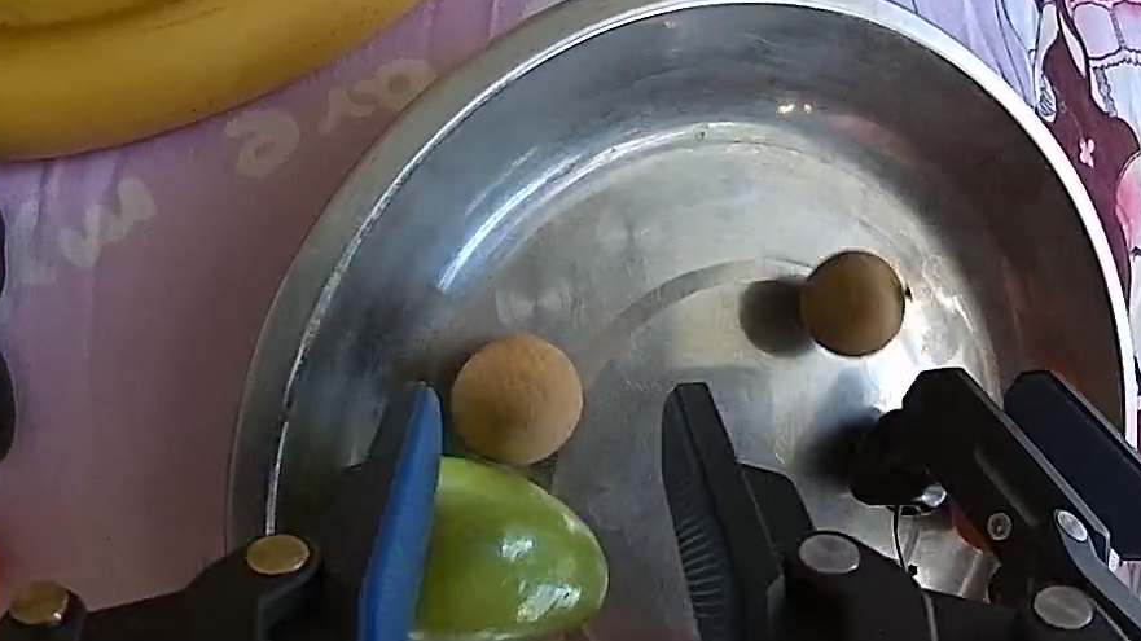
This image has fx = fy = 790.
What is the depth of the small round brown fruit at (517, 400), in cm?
15.4
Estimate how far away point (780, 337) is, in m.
0.19
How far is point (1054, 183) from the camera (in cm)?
18.4
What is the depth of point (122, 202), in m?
0.15
